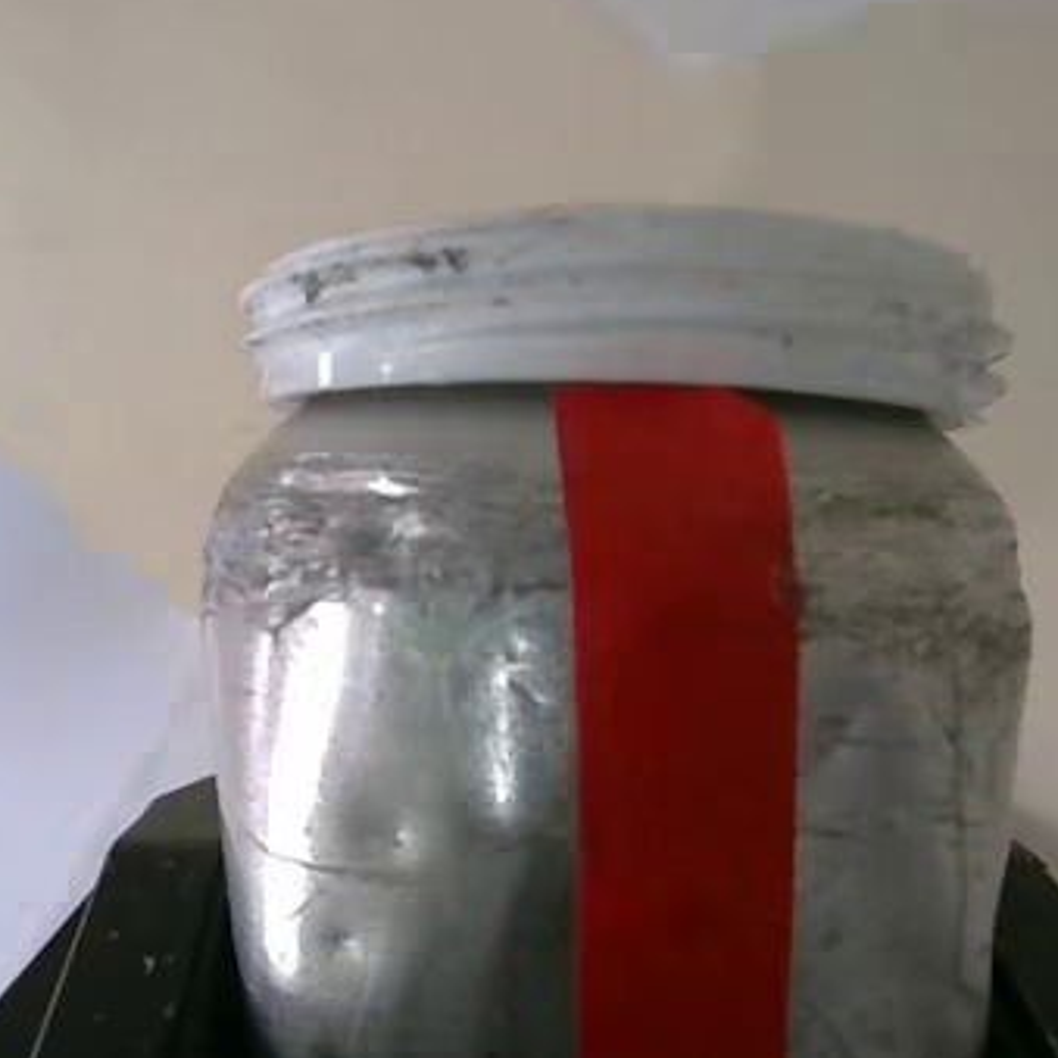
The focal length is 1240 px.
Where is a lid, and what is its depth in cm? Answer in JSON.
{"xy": [741, 298], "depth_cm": 6.0}
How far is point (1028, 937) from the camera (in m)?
0.068
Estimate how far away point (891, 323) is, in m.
0.063
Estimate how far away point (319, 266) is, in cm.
6.6
